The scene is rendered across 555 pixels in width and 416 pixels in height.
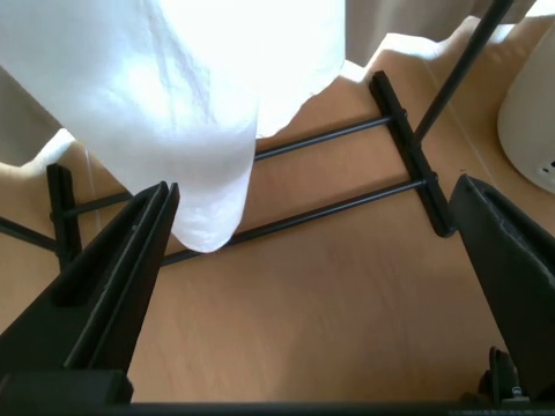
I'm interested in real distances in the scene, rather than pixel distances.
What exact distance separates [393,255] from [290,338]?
262 millimetres

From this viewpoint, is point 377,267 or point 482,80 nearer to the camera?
point 377,267

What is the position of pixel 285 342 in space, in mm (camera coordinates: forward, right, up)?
(716, 15, -256)

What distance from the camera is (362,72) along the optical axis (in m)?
0.911

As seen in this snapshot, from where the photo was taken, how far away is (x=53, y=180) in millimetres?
824

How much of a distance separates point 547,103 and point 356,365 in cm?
57.2

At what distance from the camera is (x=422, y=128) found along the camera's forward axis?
0.739 metres

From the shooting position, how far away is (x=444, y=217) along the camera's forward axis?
75.6 centimetres

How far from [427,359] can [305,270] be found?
0.915ft

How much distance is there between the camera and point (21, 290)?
77.5 cm

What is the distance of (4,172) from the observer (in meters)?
0.861

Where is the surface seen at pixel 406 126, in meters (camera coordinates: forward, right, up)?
(0.824, 0.284, 0.179)

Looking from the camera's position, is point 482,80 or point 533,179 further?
point 482,80

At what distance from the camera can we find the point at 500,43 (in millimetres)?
930

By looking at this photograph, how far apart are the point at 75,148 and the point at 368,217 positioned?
673mm

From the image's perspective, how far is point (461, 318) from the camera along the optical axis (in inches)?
28.09

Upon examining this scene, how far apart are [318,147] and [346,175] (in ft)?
0.297

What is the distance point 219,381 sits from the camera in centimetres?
69.7

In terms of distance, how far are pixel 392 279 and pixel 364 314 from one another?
0.091m

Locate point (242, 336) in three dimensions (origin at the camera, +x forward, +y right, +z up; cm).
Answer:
(72.4, -6.7, -24.7)
